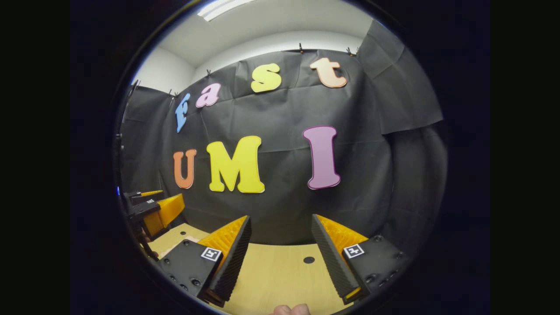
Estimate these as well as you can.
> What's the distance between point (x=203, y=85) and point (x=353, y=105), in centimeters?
About 109.0 cm.
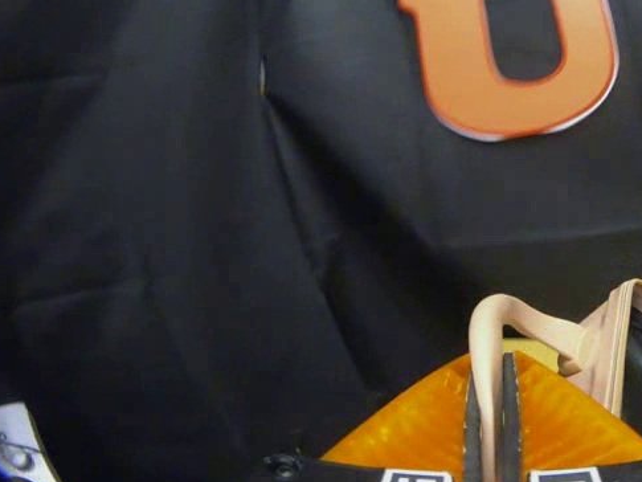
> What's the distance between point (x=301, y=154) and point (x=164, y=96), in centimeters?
About 22.3 cm.
